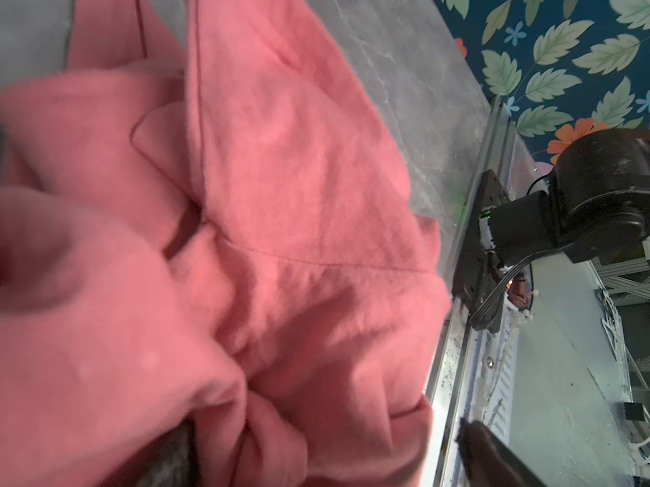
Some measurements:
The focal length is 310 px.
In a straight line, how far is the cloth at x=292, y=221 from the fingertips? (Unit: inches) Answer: It's 2.6 in.
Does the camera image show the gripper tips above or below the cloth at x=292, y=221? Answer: The gripper tips appear below the cloth at x=292, y=221 in the camera image.
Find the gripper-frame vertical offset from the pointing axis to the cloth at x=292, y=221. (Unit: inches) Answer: Move the gripper 2.1 in up.
